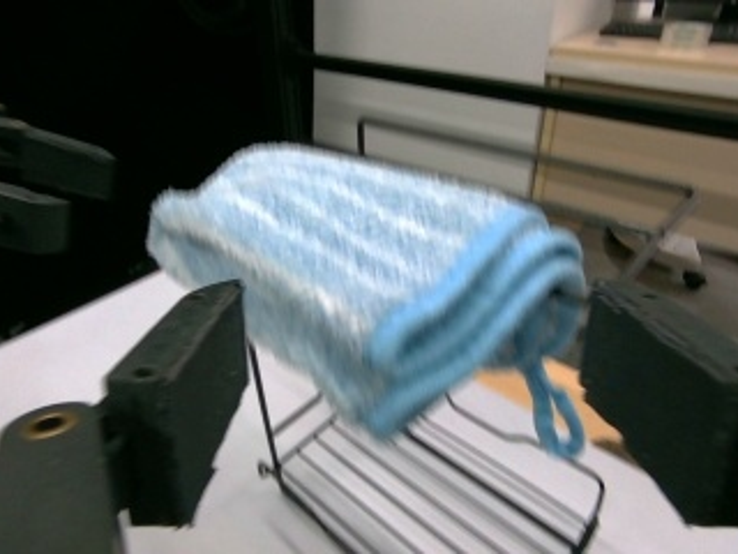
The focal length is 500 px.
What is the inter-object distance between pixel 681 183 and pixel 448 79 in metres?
0.638

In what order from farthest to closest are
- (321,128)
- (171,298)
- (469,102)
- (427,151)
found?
1. (321,128)
2. (427,151)
3. (469,102)
4. (171,298)

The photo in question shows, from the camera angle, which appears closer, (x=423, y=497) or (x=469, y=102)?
(x=423, y=497)

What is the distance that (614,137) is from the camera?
1293 millimetres

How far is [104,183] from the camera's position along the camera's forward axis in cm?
25.3

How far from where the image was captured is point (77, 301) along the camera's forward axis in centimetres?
146.2

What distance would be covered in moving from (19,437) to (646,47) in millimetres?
1491

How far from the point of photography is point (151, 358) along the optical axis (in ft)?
0.234

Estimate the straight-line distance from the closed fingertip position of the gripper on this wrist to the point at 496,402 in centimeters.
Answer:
38.2

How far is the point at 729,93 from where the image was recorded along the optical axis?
3.452ft

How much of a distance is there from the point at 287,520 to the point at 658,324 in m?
0.356

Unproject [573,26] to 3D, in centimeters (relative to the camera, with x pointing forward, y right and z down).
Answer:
(131.5, 54.0, -66.3)

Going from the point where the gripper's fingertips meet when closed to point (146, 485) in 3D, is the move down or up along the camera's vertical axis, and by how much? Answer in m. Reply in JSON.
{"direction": "down", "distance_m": 0.023}

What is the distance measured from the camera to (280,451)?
423 mm

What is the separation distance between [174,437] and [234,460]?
1.248ft

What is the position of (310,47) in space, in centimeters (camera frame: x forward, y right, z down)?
(150.5, -17.7, -69.2)

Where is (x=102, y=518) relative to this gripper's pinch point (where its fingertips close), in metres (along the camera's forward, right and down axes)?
(-0.062, -0.036, 0.018)

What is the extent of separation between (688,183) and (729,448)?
4.592ft

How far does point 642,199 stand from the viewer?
1.316 meters

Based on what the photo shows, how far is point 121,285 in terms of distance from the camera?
154.7cm

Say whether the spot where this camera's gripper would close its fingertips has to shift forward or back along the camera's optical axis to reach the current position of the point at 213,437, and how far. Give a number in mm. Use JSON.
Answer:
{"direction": "back", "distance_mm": 30}

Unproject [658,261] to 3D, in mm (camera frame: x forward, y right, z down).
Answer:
(1657, 963, -50)

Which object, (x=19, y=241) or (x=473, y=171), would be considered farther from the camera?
(x=473, y=171)

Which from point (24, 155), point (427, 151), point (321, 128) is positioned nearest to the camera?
point (24, 155)

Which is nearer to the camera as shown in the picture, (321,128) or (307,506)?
(307,506)

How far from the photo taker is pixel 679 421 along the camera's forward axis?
2.87 inches

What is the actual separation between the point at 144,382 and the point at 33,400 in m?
0.513
